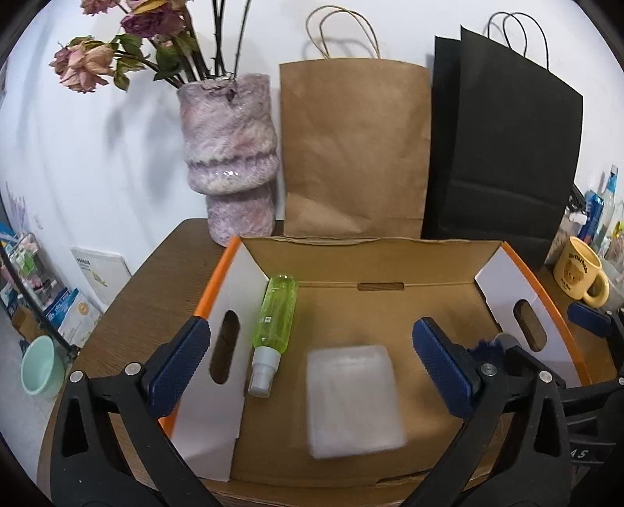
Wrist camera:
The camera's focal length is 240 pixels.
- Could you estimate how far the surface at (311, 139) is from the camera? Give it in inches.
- 11.6 inches
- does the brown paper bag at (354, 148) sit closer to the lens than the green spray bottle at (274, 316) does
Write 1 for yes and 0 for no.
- 0
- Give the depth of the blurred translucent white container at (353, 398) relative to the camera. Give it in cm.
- 13.6 centimeters
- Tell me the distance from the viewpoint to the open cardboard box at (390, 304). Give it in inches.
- 9.9 inches
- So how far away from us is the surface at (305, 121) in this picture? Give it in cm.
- 28.5 centimeters
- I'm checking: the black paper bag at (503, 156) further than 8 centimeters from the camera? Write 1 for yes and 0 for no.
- 1
